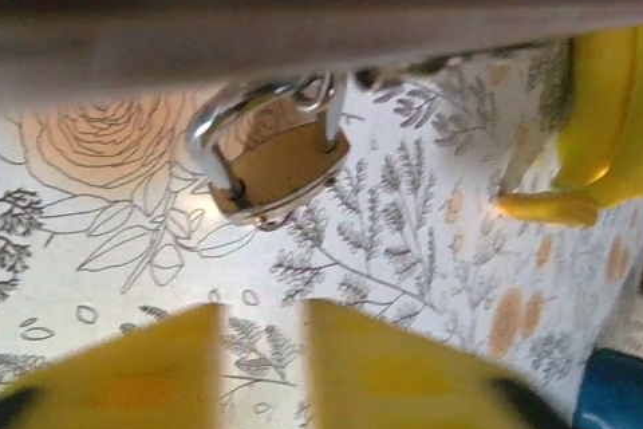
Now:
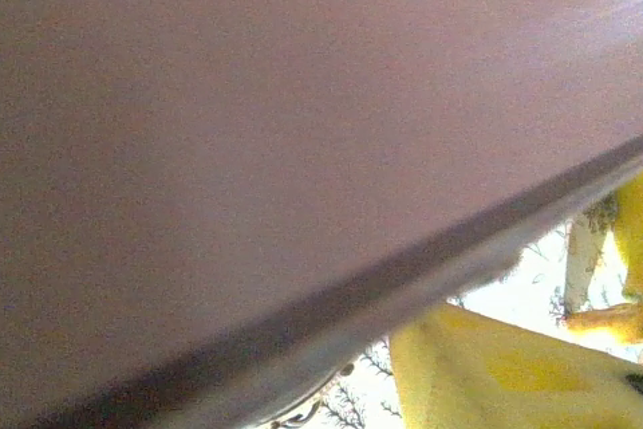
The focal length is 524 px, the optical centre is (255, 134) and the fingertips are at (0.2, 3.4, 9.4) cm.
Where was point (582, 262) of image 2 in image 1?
[525, 152]
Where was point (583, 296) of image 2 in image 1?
[517, 181]
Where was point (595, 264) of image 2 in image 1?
[535, 158]
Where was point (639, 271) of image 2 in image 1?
[570, 169]
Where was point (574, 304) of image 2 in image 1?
[508, 186]
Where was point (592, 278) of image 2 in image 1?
[529, 168]
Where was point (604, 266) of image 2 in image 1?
[542, 160]
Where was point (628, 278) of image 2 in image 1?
[559, 173]
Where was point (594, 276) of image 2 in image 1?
[531, 167]
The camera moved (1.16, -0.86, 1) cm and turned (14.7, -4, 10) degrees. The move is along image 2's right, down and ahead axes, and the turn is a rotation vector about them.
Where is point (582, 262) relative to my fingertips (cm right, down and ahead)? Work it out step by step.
Same point in image 1: (525, 152)
Lens distortion: small
With the camera's turn undone = (525, 152) rotated by (-14.7, 4, -10) degrees = (594, 239)
Parallax in y = 239 - 262 = -23 px
Pixels from centre = 239 - 134 = 105 px
Depth = (focal length * move down - pixels from centre * move ahead) / parallax = (524 * (-0.86) - 105 * 1) / (-23) = (-450.64 - 105) / (-23) = -555.64 / (-23) = 24.2 cm
Right of the camera ≈ 15.3 cm
Down from the camera ≈ 6.0 cm
From the fingertips = (right, down, depth) - fingertips = (15.3, 6.0, 24.2) - (0.2, 3.4, 9.4) = (15.1, 2.6, 14.8) cm
Would closing now pinch that exact spot? no
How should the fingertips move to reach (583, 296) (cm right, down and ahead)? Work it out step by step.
Same point in image 1: (517, 181)
Lens distortion: small, but the shift is too small to rely on once the turn is undone
Depth by eye ≈ 23.0 cm
Right of the camera ≈ 14.6 cm
Down from the camera ≈ 7.2 cm
From the fingertips = (right, down, depth) - fingertips = (14.6, 7.2, 23.0) - (0.2, 3.4, 9.4) = (14.4, 3.8, 13.6) cm
Would closing now pinch that exact spot? no
